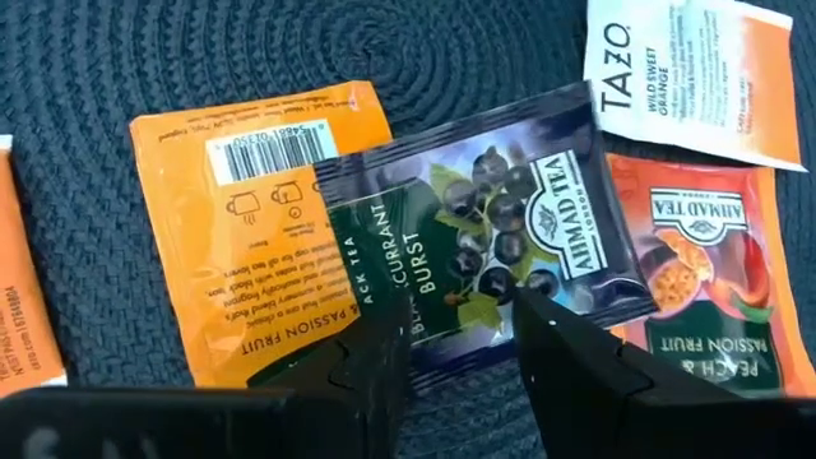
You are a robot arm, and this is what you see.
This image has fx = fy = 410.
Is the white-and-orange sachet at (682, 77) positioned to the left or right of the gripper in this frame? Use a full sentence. To line up with the white-and-orange sachet at (682, 77), the gripper must shift right.
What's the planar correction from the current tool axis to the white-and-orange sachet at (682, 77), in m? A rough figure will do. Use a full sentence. The in-plane displacement from the gripper axis to the white-and-orange sachet at (682, 77) amounts to 0.09 m right and 0.06 m up.
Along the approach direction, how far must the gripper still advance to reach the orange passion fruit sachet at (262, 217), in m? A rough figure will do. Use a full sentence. Along the tool axis, the orange passion fruit sachet at (262, 217) sits beyond the tool tip by 0.01 m.
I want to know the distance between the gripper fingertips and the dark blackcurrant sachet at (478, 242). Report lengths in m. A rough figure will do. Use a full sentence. Distance from the claw tips to the dark blackcurrant sachet at (478, 242) is estimated at 0.02 m.
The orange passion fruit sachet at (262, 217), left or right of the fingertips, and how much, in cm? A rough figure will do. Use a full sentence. To line the gripper up with the orange passion fruit sachet at (262, 217), it needs to move 5 cm left.
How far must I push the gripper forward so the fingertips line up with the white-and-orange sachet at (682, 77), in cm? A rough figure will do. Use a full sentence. Only counting the approach direction, the white-and-orange sachet at (682, 77) is forward of the fingertip plane by 6 cm.
